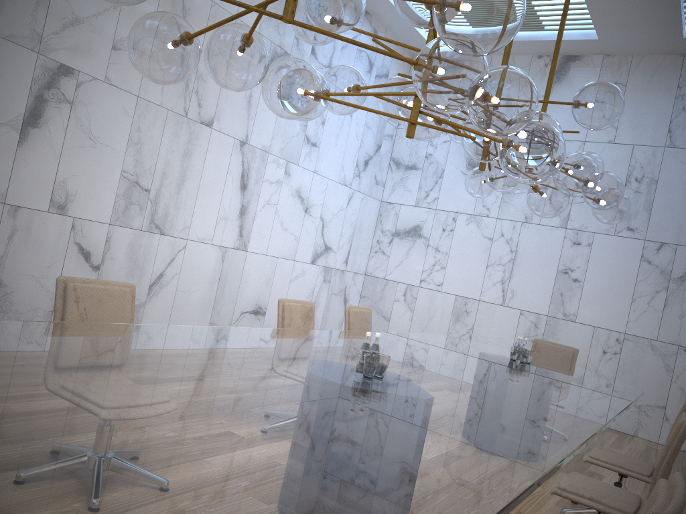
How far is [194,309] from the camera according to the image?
677 centimetres

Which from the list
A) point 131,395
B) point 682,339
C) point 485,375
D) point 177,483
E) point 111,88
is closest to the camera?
point 177,483

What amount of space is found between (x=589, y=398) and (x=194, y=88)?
4.76 metres

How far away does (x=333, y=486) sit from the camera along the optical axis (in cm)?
144

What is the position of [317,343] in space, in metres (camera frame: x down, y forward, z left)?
(0.55, 3.75, 0.16)

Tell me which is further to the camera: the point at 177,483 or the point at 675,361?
the point at 675,361

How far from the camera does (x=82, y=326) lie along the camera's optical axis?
2.69 meters

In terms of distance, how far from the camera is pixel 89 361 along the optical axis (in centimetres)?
210

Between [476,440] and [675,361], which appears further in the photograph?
[675,361]

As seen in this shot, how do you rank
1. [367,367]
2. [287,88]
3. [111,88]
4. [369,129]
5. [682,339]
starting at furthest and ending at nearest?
[369,129], [682,339], [111,88], [367,367], [287,88]

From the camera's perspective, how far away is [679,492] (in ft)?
4.78

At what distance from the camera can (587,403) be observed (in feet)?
12.1

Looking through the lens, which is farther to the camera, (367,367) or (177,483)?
(367,367)

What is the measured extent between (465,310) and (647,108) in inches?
145

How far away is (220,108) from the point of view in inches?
258

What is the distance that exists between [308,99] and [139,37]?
76cm

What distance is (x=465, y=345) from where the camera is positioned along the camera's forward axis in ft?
19.1

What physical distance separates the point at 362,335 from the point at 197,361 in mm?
2363

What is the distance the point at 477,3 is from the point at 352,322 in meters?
3.96

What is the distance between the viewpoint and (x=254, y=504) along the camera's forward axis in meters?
1.24

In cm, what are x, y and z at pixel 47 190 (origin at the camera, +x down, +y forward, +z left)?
(-57, 509, 253)

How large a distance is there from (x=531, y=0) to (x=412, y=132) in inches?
221

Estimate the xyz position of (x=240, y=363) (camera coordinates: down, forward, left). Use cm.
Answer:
(47, 263, 45)
